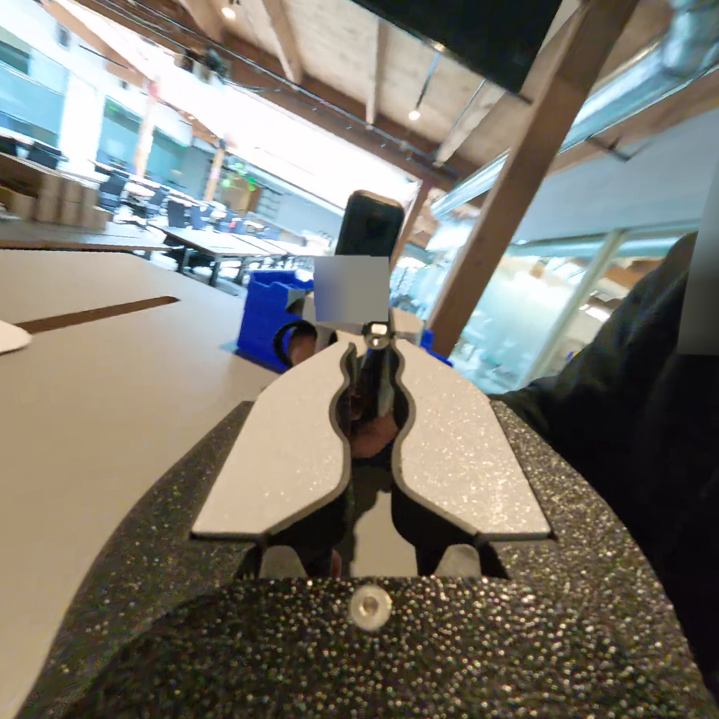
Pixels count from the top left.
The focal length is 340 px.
Pixel <13, 45> sits 17.2 ft from the camera.
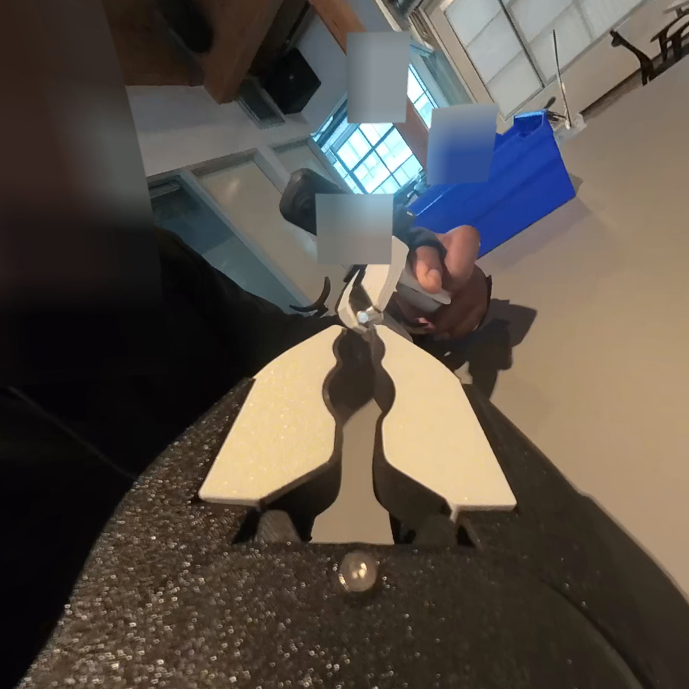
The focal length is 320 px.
Pixel <602, 534> sits 0.4 ft from the camera.
